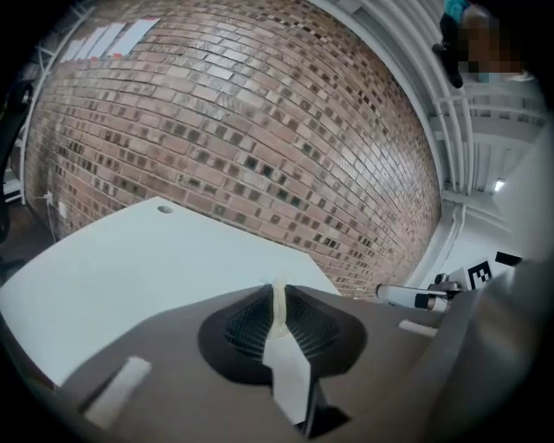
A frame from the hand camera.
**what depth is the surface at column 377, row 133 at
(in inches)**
Roughly 24.4 inches.

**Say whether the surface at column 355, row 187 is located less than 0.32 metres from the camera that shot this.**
no

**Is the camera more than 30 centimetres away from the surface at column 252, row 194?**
yes

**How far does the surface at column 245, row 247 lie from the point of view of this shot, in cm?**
It's about 47.0 centimetres away.

